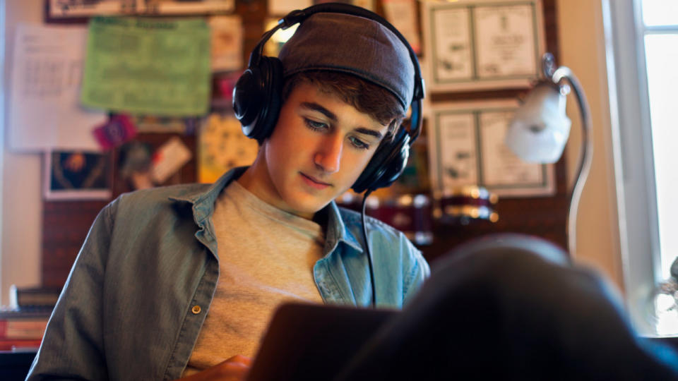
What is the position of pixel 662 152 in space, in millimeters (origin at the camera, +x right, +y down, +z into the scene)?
(1058, -126, 1891)

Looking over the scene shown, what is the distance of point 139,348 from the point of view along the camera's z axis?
79 centimetres

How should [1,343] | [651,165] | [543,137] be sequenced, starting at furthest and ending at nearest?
[651,165], [543,137], [1,343]

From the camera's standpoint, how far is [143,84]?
192 centimetres

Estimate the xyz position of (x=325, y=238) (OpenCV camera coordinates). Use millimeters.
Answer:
(-22, 80, 974)

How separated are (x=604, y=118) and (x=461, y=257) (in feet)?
5.86

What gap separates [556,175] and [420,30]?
2.13 ft

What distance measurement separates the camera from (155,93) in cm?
191

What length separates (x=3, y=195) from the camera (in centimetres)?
189

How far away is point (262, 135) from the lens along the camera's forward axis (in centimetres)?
91

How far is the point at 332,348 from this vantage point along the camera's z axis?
1.13 feet

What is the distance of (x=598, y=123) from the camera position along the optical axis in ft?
6.07

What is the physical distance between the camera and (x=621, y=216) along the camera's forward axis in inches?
71.8

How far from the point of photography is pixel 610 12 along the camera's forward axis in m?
1.89

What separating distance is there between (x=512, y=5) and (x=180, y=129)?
117cm

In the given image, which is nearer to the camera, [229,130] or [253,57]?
[253,57]

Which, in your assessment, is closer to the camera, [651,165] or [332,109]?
[332,109]

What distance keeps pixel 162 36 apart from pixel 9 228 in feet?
2.64

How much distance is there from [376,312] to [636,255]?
176cm

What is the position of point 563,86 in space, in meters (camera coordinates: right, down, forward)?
(0.64, -0.30, 1.64)

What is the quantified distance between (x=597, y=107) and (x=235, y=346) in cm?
151

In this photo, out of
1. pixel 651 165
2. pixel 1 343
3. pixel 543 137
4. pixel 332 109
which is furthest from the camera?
pixel 651 165

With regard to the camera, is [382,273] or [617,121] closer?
[382,273]
